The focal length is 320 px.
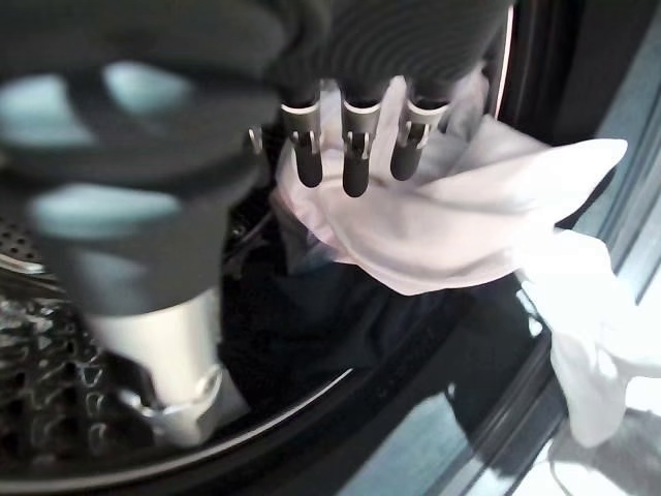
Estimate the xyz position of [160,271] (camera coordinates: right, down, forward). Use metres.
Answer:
(-0.029, 0.001, 0.061)

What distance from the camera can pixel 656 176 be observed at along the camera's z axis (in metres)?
0.20

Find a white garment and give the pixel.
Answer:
(496,234)

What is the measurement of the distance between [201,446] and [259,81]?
15.3 cm

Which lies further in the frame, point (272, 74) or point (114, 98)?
point (272, 74)

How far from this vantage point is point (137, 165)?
48mm

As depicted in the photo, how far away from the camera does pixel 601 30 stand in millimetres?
174

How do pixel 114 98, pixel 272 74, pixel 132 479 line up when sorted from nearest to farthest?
pixel 114 98 → pixel 272 74 → pixel 132 479

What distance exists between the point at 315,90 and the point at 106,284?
0.09 m

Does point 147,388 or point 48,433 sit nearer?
point 147,388

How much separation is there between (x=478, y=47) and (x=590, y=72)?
188 millimetres

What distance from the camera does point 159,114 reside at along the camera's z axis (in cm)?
4.5

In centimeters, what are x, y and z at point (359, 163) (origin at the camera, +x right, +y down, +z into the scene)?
(2.0, -4.5, 14.7)

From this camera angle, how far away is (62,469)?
0.414 ft

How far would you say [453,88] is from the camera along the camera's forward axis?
3.73 inches

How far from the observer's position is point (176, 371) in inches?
3.10

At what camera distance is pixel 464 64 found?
0.07m
